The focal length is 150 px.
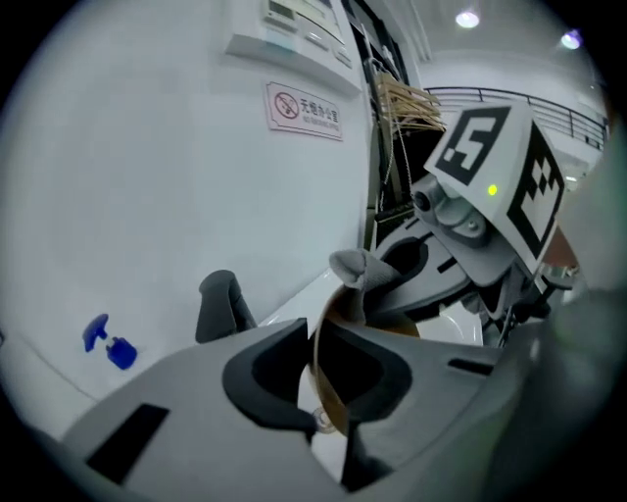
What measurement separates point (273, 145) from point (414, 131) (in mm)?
1104

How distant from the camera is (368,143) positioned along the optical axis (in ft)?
1.441

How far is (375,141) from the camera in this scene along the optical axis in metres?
0.430

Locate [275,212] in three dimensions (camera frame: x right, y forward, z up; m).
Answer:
(-0.073, 0.292, 0.073)

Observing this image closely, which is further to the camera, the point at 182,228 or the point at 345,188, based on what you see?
the point at 345,188

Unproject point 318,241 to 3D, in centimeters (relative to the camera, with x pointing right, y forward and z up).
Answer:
(2.0, 40.1, 1.7)

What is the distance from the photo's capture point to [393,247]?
130mm

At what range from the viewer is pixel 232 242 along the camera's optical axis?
240 mm

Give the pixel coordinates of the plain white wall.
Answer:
[147,147]

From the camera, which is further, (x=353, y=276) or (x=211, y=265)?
(x=211, y=265)

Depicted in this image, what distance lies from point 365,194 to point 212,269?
1.735ft

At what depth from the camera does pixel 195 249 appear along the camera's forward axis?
0.646 ft

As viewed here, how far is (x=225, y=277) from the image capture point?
0.143 m

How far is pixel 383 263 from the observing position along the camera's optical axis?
109 mm

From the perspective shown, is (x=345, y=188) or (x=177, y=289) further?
(x=345, y=188)

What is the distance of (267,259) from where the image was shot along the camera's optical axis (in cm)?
29.8

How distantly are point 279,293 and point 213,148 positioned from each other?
31.7cm

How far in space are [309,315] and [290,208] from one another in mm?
238
